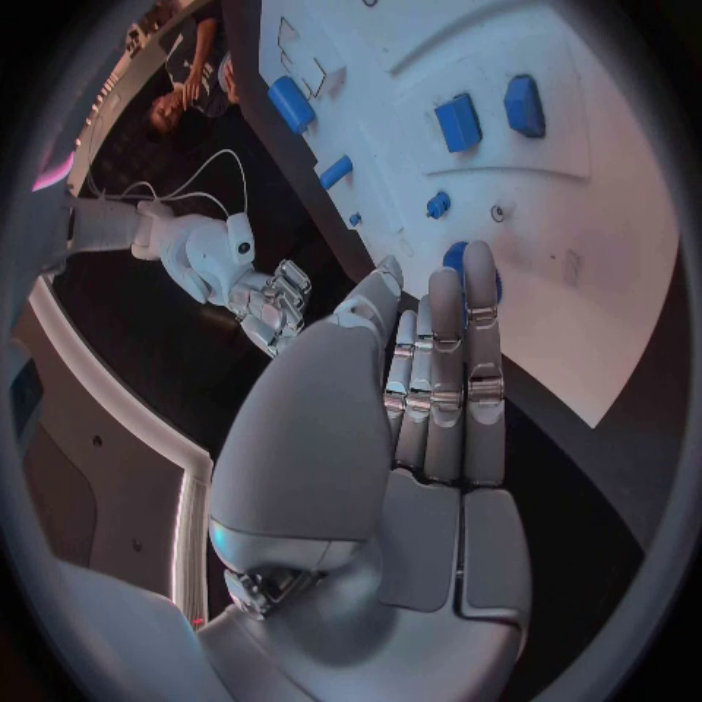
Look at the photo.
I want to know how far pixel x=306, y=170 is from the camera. 35.0 centimetres
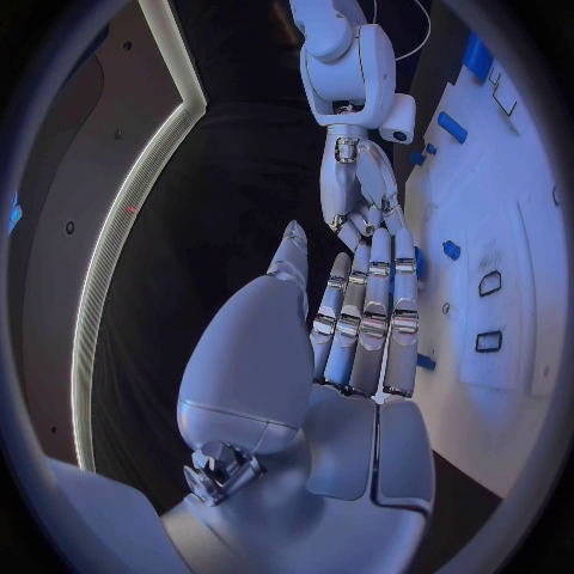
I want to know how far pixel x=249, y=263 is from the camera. 70.0 centimetres
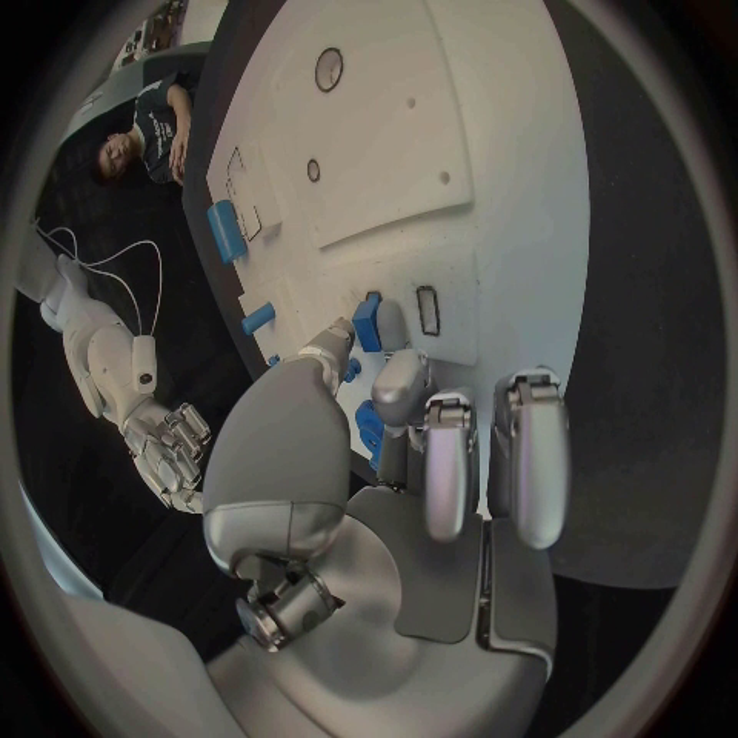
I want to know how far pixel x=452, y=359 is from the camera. 11.7 centimetres
